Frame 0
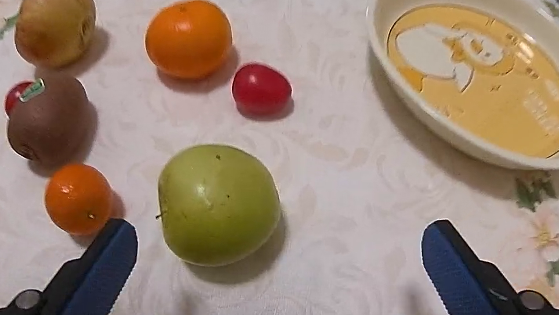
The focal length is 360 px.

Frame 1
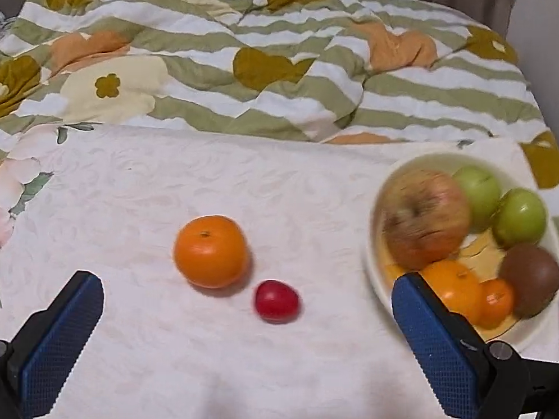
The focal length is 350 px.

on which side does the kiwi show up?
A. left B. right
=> B.
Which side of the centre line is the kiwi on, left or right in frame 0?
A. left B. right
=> A.
